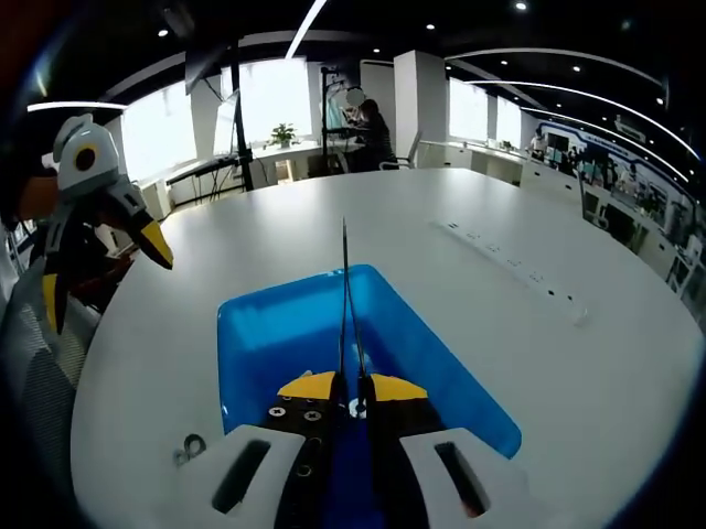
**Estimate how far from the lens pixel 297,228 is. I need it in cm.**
37.8

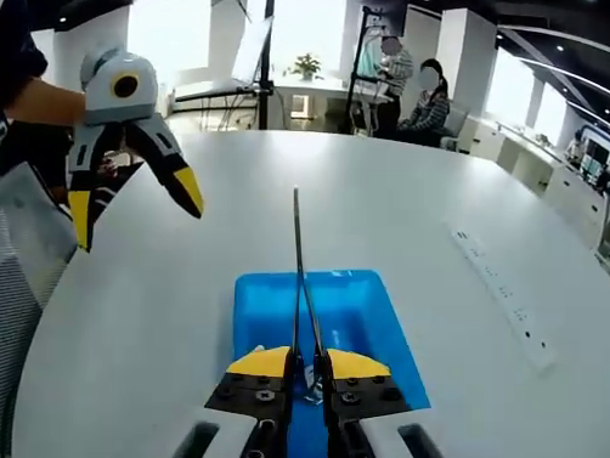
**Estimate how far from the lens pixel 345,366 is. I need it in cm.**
9.0

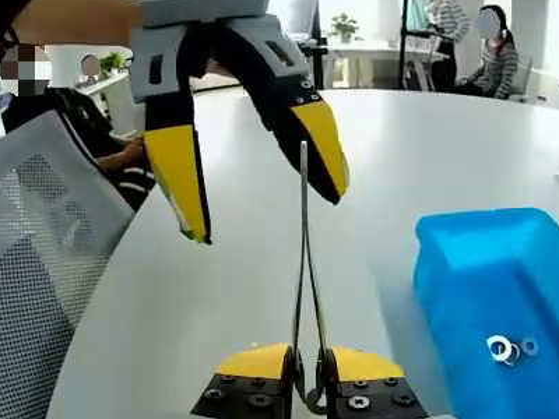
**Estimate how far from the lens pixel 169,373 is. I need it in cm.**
15.6

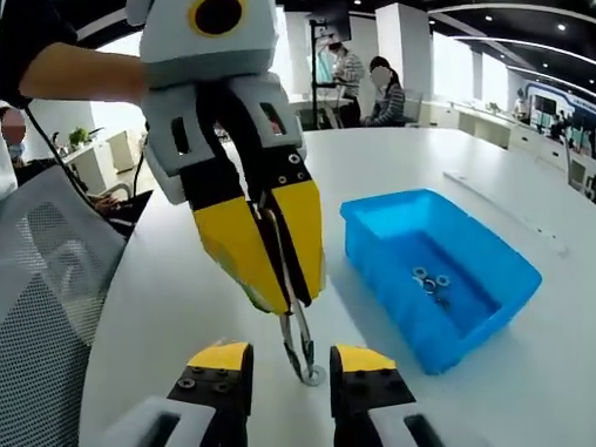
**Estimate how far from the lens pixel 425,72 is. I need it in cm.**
327.2

